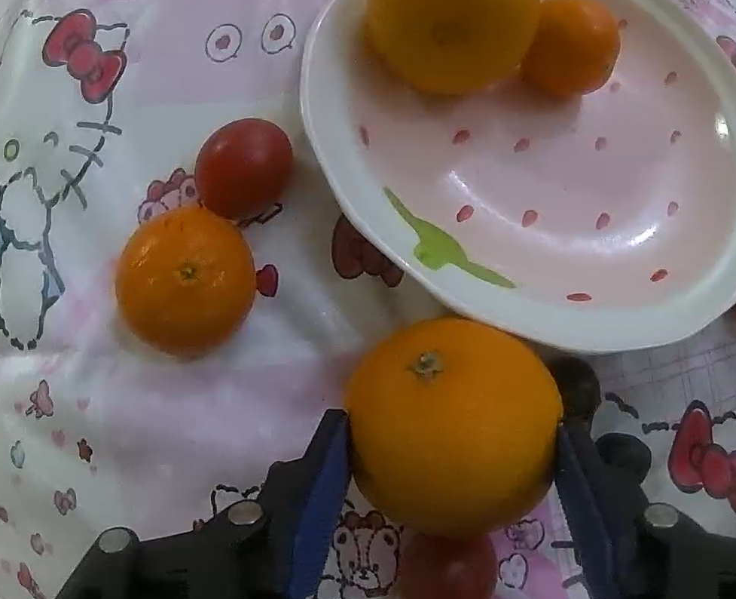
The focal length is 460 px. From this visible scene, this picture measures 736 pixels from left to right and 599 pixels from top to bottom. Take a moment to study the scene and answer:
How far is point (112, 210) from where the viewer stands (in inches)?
5.51

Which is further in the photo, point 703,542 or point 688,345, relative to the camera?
point 688,345

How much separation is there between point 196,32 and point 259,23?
0.026 m

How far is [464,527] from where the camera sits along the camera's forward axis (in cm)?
10.0

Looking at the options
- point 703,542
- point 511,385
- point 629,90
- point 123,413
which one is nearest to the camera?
point 703,542

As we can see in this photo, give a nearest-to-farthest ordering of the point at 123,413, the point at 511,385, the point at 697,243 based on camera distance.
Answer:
1. the point at 511,385
2. the point at 123,413
3. the point at 697,243

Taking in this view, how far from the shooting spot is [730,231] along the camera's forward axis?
0.144 m

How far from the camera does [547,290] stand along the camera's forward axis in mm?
147

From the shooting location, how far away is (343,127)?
0.146 meters

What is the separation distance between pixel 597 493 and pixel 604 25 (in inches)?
6.49

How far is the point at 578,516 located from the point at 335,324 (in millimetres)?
93

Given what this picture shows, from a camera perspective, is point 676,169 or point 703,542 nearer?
point 703,542

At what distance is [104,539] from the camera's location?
0.070 metres

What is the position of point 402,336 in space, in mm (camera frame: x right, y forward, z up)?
(9, 121, -10)

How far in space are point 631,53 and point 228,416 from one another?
232 millimetres

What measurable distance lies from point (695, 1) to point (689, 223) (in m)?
0.156

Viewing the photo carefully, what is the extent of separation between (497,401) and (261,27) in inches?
6.26

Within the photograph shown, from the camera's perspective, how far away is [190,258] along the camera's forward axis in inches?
4.72

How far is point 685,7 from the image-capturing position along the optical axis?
0.177 meters

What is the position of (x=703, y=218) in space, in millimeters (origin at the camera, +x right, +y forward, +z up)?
(138, 155, 36)

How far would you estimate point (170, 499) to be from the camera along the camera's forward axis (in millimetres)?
128

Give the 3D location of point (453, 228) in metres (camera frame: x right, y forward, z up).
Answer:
(0.029, 0.156, 0.024)

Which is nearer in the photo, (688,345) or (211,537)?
(211,537)
